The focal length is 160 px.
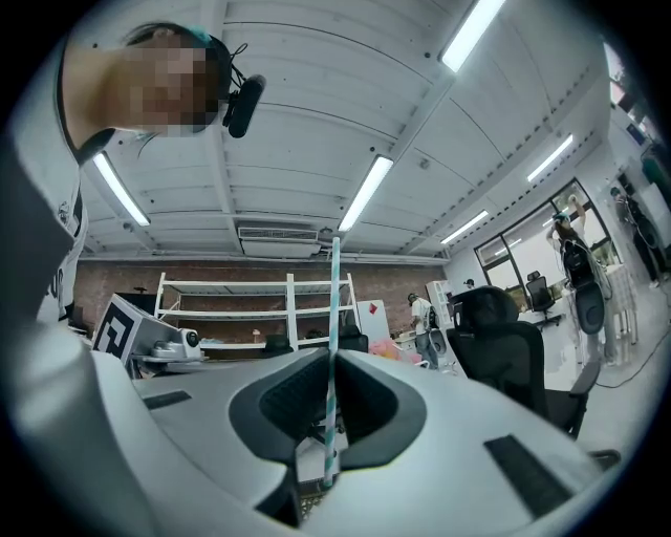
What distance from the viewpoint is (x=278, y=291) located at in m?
2.368

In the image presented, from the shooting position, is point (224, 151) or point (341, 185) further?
point (341, 185)

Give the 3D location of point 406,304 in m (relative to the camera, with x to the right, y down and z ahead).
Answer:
(1.589, 0.875, 3.362)

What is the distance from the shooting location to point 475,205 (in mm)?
2397

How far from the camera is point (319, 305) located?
107.27 inches

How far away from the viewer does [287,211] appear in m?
2.159

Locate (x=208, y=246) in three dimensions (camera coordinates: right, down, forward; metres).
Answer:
(-2.400, -0.360, 2.472)

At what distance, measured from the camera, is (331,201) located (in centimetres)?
212.3

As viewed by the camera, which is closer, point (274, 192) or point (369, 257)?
point (274, 192)

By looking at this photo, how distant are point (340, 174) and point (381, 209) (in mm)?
964

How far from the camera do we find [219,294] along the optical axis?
86.34 inches

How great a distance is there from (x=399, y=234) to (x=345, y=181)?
1.832 m

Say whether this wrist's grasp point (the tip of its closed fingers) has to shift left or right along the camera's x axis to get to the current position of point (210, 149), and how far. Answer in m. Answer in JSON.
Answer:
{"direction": "left", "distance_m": 1.116}

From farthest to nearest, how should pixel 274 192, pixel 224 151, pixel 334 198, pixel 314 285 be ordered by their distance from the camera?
pixel 314 285 → pixel 334 198 → pixel 274 192 → pixel 224 151

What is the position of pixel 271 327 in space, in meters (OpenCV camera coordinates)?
(-1.026, 0.968, 2.287)

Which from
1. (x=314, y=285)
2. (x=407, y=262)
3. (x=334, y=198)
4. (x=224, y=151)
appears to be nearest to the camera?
(x=224, y=151)

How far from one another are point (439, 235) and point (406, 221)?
1.293 metres

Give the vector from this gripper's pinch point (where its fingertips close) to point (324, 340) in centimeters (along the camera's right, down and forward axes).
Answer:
(-14.7, 91.6, 183.9)

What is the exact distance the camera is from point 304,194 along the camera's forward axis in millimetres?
1940

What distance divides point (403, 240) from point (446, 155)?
6.662ft

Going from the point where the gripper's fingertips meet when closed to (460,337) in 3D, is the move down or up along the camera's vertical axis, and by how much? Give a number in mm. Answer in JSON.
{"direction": "down", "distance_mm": 219}

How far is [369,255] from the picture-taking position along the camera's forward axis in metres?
3.099

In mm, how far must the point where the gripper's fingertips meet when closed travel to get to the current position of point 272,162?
1912

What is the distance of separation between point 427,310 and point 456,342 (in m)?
2.015

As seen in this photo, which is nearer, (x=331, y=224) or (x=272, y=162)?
(x=272, y=162)

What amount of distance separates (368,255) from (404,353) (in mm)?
2055

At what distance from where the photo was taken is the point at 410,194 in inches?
84.87
